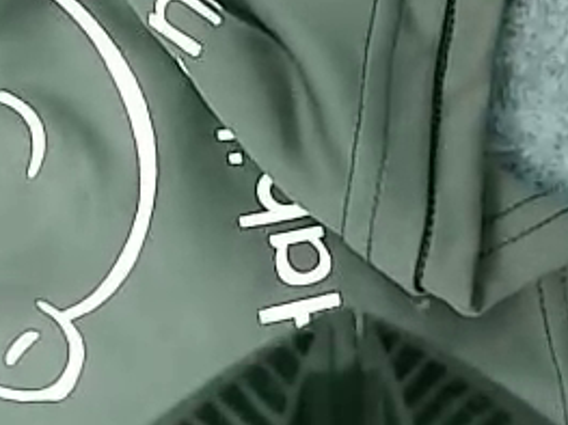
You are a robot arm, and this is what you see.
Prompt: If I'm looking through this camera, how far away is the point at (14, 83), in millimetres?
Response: Roughly 225 millimetres

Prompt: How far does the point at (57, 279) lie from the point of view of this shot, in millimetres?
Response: Roughly 233 millimetres

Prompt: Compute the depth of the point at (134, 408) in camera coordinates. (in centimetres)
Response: Roughly 24.0 centimetres

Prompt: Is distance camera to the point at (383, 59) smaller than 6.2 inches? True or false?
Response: False

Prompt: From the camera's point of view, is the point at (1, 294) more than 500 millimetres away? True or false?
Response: False

